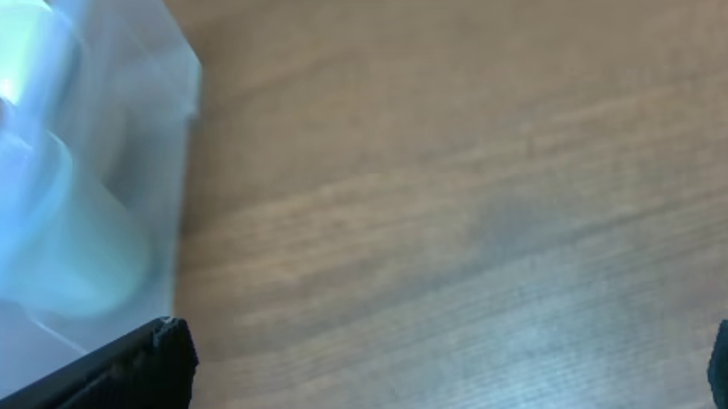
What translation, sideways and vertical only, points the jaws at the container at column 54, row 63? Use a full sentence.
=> The in-plane displacement between the gripper axis and the container amounts to 17.5 centimetres to the left and 0.7 centimetres up.
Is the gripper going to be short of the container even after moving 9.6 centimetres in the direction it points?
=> yes
